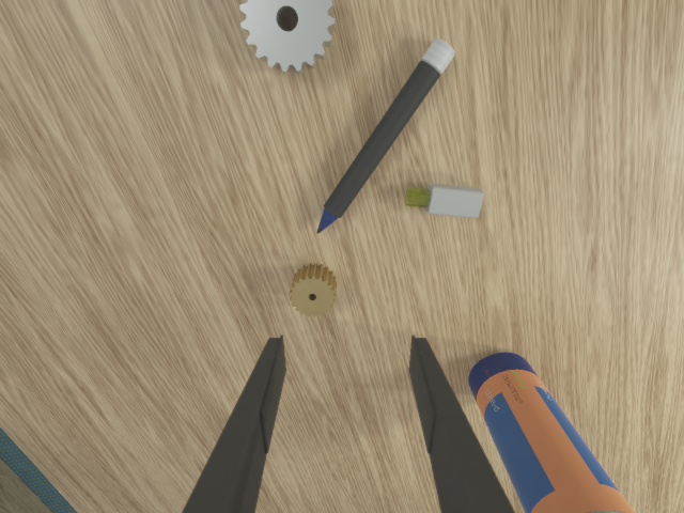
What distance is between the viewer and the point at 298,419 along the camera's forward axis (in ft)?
1.09

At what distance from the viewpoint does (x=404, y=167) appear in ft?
0.79

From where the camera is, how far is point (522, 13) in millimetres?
205

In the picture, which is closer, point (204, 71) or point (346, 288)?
point (204, 71)

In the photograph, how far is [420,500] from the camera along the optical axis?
37.9 centimetres

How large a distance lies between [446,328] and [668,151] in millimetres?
191

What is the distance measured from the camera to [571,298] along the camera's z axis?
0.918 feet

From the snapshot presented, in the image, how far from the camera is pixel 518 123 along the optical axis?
0.23 meters

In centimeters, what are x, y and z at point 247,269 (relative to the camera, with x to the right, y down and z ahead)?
(-7.2, 1.0, 27.1)

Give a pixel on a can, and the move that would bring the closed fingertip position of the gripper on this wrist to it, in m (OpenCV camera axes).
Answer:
[540,441], offset (0.121, 0.077, 0.081)

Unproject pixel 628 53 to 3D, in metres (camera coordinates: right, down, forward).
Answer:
(0.171, -0.121, 0.213)

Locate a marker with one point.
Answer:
(387, 130)

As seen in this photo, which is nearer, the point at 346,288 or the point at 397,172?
the point at 397,172

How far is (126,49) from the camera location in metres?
0.21

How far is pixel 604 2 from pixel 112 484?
0.57 m

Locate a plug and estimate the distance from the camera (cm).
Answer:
[446,200], 23.4 cm

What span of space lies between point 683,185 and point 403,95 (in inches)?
8.10

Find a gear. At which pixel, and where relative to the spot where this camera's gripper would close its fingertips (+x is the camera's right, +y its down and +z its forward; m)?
[313,290], offset (-0.022, -0.014, 0.112)

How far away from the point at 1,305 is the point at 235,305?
18.7 centimetres

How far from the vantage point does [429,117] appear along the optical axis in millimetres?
227

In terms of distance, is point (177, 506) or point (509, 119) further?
point (177, 506)
